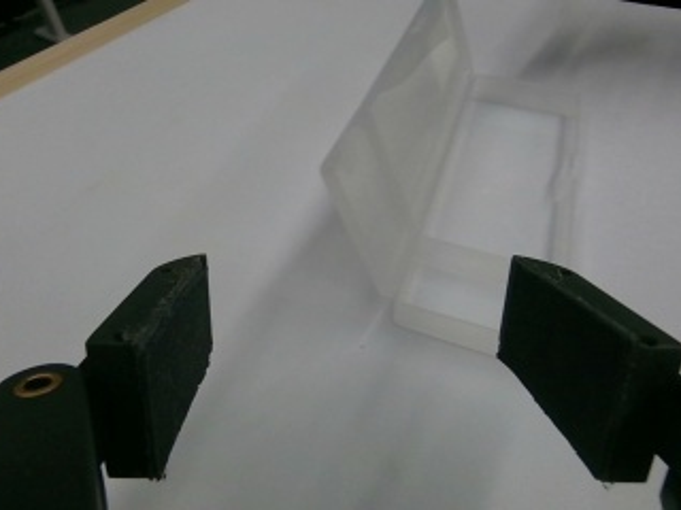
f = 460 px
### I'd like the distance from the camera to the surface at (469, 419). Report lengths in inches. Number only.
8

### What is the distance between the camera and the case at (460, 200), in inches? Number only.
11

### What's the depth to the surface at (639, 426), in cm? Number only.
7

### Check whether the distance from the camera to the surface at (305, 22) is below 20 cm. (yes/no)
no

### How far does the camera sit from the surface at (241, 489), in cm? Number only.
18

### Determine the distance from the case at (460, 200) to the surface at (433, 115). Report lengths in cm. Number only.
5

